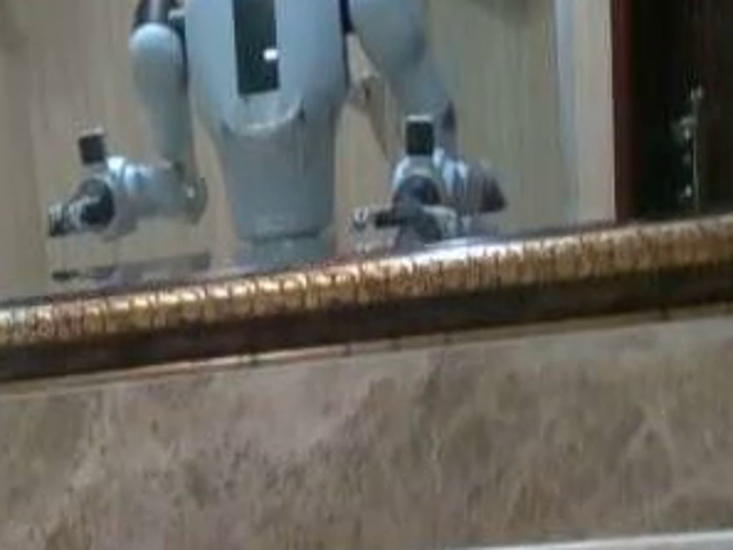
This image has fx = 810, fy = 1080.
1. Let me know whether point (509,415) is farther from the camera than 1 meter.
No
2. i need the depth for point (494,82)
2.48 meters
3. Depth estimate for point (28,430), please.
0.63 meters
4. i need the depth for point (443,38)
2.43 meters
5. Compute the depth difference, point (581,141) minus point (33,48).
-0.76 meters
